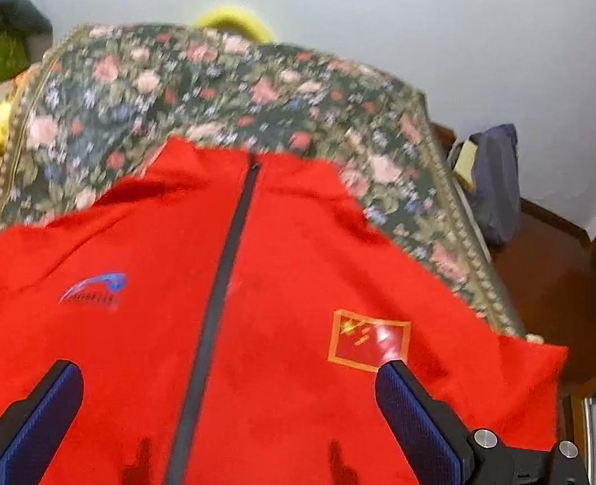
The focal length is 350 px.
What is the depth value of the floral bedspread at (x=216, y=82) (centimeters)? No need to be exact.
50 cm
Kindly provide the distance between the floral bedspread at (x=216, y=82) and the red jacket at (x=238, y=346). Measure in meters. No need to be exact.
0.45 m
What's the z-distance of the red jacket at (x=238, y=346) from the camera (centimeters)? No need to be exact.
21 cm
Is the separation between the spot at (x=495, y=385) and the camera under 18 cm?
No
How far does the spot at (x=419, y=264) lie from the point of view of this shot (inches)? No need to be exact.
14 in
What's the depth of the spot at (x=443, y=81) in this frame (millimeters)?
1174 mm
